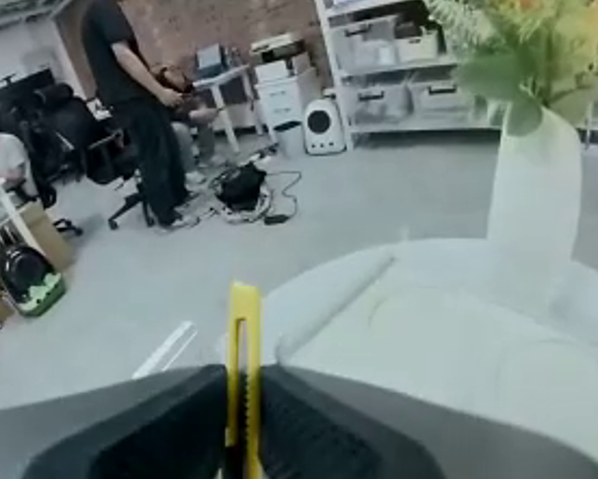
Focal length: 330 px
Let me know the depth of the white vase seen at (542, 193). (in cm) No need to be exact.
Roughly 22 centimetres from the viewpoint.
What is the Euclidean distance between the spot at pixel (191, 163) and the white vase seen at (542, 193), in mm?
Close to 2733 millimetres.
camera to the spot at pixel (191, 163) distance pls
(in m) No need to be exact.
I'd say 2.64 metres.
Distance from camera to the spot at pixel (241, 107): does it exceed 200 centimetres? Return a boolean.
true
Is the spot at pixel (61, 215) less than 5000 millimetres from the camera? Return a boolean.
true
